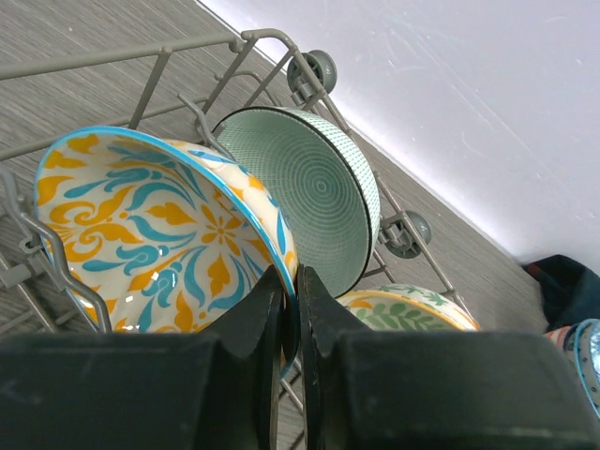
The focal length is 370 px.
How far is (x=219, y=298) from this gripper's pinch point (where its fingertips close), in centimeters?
5.1

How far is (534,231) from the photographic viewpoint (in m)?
0.470

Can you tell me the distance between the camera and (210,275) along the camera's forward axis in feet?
0.599

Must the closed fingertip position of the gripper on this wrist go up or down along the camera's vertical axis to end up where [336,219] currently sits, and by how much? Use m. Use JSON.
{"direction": "up", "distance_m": 0.023}

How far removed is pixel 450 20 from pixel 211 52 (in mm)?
198

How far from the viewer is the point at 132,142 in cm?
12.6

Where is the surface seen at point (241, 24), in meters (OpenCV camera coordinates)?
(-0.049, -0.185, 0.331)

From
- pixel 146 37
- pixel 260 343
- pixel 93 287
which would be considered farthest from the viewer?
pixel 146 37

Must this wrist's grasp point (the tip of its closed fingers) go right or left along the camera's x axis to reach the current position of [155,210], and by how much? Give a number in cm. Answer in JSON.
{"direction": "left", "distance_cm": 6.3}

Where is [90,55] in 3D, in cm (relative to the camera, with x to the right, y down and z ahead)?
(-7.4, -6.3, 13.2)

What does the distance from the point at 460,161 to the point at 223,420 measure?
0.425 m

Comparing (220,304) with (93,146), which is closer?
(93,146)

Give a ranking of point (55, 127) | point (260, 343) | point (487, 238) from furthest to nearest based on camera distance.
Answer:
1. point (487, 238)
2. point (55, 127)
3. point (260, 343)

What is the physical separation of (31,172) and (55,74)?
70 mm

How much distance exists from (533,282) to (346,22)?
0.415m

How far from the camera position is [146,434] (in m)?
0.029

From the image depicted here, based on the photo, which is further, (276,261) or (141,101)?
(141,101)

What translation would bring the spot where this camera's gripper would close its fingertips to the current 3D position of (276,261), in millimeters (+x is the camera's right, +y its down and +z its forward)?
(-4, -8, -31)

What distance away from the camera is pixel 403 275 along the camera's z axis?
13.61 inches

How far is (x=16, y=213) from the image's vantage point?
0.131m

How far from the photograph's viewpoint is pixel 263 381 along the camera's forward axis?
0.070m

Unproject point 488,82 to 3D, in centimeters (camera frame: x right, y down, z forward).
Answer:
(17.7, -13.3, 33.2)

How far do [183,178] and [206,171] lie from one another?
2.10 inches

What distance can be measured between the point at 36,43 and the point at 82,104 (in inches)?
1.81

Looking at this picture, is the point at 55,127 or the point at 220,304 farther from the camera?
the point at 55,127

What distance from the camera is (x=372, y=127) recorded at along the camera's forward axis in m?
0.397

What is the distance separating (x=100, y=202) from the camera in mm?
158
